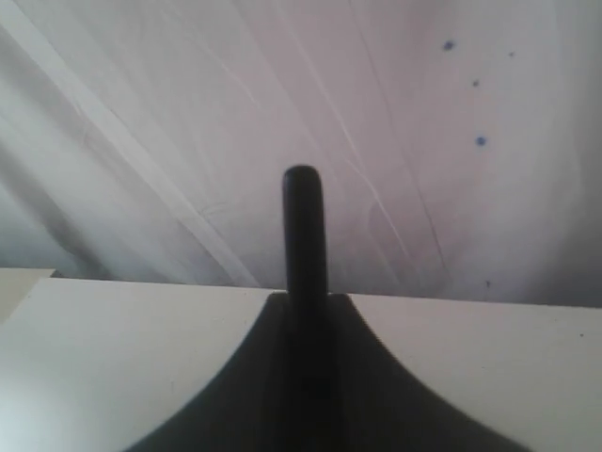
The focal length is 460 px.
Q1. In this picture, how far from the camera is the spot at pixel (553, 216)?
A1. Estimated at 49.3 centimeters.

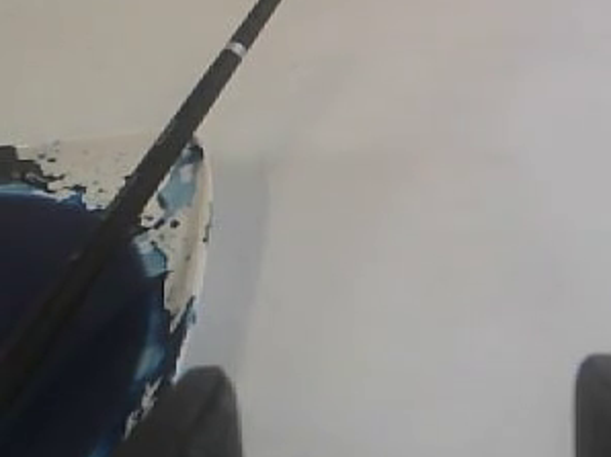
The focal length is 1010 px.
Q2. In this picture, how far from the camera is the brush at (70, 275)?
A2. Estimated at 38.8 centimeters.

